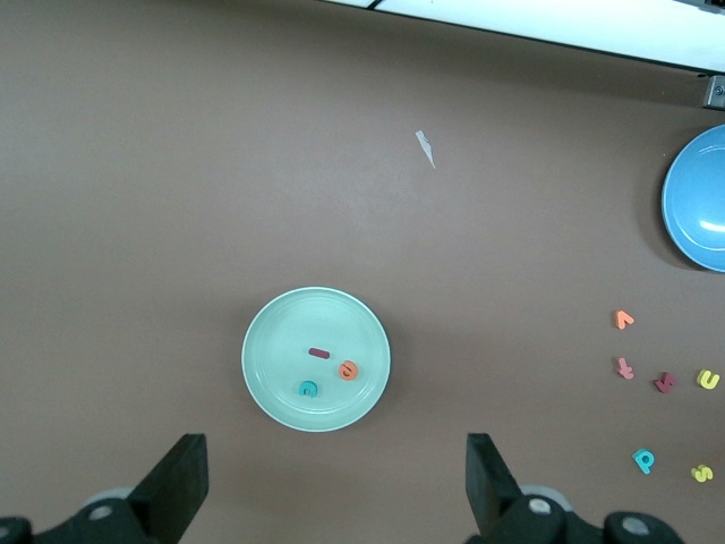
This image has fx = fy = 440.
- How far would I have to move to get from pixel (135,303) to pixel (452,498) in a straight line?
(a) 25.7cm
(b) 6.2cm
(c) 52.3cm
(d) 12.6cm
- (c) 52.3cm
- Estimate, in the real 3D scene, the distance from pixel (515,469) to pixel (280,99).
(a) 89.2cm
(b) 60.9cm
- (b) 60.9cm
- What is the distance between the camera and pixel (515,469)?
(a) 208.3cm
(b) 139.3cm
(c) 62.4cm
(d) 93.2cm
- (c) 62.4cm
